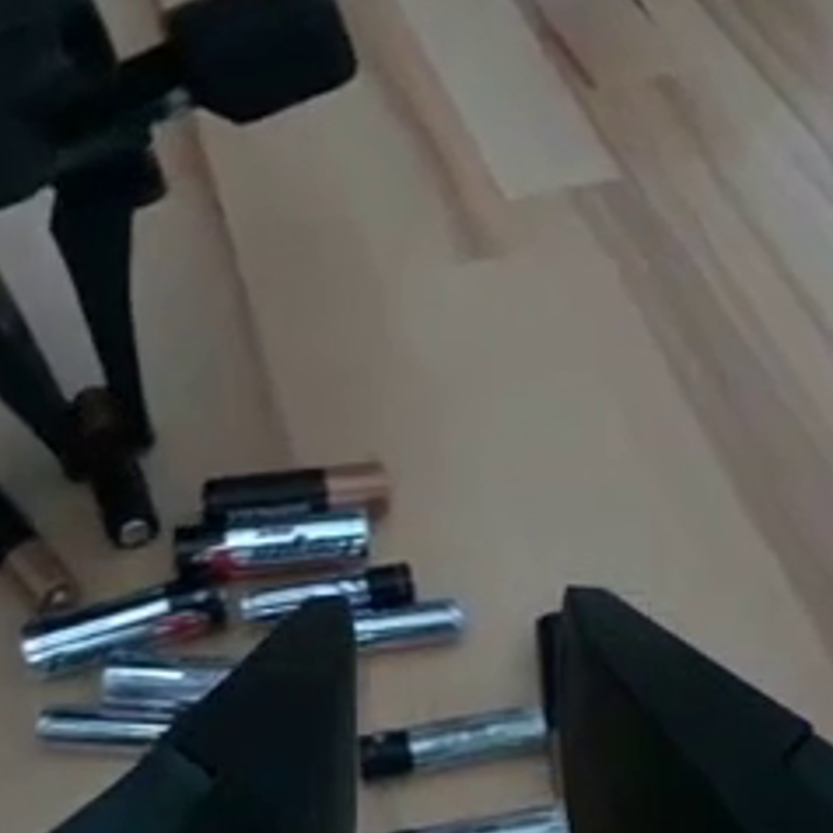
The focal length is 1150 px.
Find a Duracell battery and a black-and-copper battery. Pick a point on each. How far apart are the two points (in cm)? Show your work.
Duracell battery: at (22, 558), depth ≈ 29.0 cm
Black-and-copper battery: at (320, 544), depth ≈ 28.6 cm
Offset across the image ≈ 7.6 cm
Depth offset = 29.0 − 28.6 = 0.4 cm
Total distance = √(offset across the image² + depth offset²) = √(7.6² + 0.4²) = 7.6 cm
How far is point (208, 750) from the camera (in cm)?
7.3
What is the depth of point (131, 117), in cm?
26.5
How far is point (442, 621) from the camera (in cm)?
27.4
